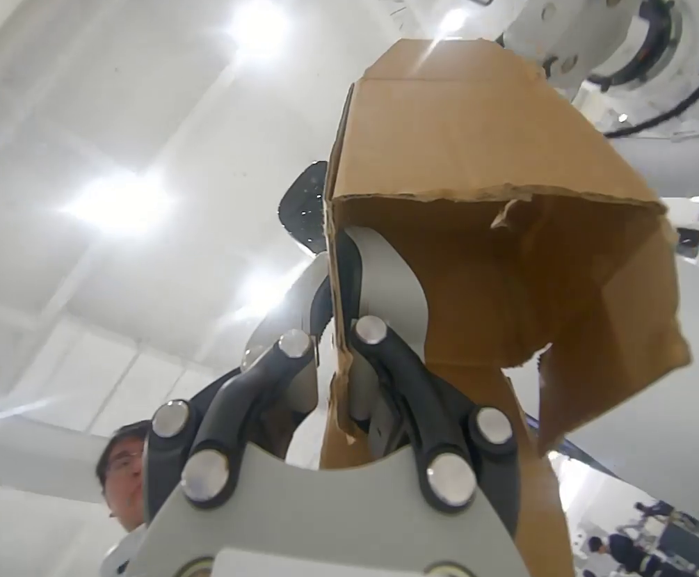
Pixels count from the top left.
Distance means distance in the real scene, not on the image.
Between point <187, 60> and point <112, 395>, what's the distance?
Looks like 4.17 m.
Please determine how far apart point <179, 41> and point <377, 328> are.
About 3.89 m, straight-line.
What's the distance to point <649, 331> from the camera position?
Roughly 0.10 m from the viewpoint.
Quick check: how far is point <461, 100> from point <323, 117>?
Around 3.97 m, point to point.
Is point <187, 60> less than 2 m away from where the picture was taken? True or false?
False
